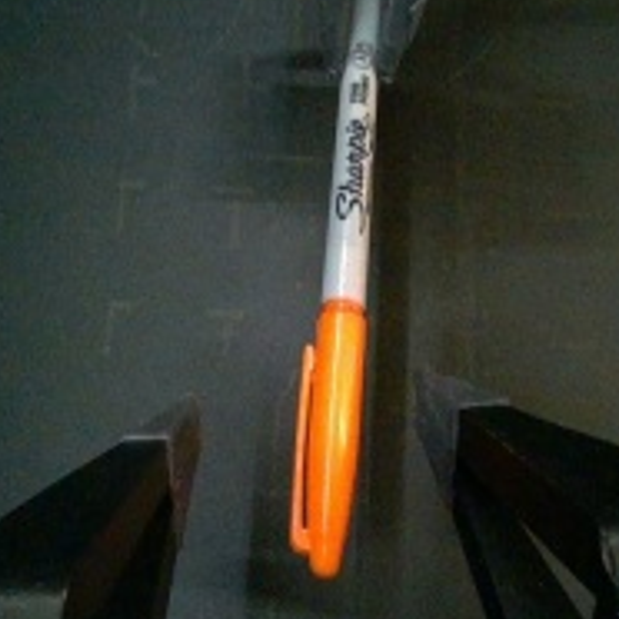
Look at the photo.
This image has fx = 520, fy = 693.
Taking depth into account, the spot at (294, 351) and the spot at (54, 191) are 10 cm apart.
Taking depth into account, the spot at (404, 401) and the spot at (28, 411) are 13 cm apart.
Taking depth into account, the spot at (148, 14) and the spot at (71, 364) are 10 cm apart.
Looking through the camera, the spot at (54, 191) is about 19 cm away.
From the lens, the spot at (294, 351) is about 18 cm away.
